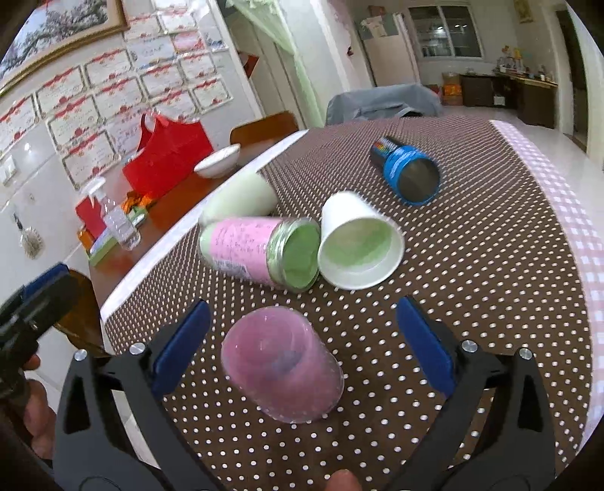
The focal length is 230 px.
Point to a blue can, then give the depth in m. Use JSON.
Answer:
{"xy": [410, 176], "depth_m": 0.250}

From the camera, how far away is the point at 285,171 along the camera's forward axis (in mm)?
504

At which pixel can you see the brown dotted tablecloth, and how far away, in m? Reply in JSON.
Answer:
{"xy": [491, 264], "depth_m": 0.165}

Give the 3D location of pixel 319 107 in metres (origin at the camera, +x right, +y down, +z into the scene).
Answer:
(0.181, -1.315, 2.187)

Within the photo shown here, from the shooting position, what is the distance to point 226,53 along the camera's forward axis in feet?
3.90

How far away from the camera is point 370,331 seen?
0.554 feet

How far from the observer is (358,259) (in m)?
0.21

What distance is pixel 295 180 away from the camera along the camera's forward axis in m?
0.45

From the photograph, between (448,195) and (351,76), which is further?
(351,76)

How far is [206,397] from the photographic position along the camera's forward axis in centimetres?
15.2

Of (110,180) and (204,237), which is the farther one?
(110,180)

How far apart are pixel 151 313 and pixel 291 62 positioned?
8.027 feet

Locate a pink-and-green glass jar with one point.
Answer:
(264, 251)

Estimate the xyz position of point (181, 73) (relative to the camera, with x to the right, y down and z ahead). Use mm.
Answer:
(-694, -921, 968)

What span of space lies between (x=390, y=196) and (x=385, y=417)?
0.27 m

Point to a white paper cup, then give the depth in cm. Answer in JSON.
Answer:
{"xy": [359, 244], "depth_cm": 20.7}

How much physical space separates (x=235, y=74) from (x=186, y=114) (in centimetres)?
53.4

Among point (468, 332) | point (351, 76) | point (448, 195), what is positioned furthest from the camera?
point (351, 76)

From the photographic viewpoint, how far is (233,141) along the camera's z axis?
1.16m

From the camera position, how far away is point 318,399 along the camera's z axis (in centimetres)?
11.1

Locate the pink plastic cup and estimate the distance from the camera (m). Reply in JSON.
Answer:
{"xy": [281, 372], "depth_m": 0.101}

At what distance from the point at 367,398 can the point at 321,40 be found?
2.57m

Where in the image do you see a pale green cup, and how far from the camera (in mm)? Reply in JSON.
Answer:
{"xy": [242, 200], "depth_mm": 311}
